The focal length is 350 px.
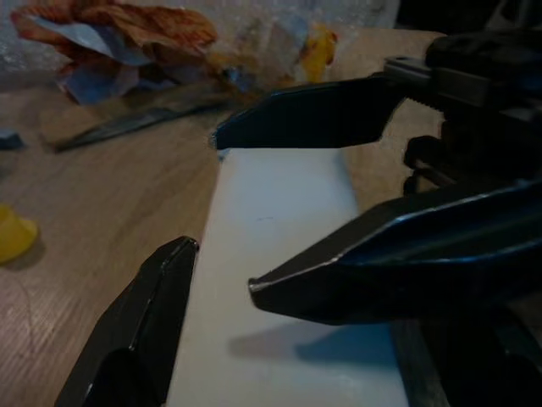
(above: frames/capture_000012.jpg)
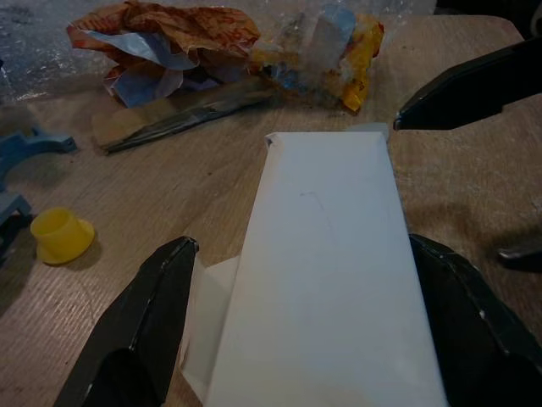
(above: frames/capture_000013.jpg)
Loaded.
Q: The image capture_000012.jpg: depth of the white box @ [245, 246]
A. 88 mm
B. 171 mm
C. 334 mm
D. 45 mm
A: A
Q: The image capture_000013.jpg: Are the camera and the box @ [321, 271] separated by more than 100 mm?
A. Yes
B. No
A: B
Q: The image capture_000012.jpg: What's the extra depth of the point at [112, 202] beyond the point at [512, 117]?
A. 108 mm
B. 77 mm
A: A
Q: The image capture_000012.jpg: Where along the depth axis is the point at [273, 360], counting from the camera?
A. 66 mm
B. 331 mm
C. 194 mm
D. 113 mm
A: A
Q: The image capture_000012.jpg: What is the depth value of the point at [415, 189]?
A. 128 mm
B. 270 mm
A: A
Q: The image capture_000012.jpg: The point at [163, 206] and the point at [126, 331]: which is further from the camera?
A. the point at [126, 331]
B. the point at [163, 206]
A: B
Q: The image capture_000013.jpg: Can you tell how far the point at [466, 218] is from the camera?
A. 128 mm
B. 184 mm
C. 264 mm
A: B
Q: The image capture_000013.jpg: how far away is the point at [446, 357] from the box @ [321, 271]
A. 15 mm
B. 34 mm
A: B
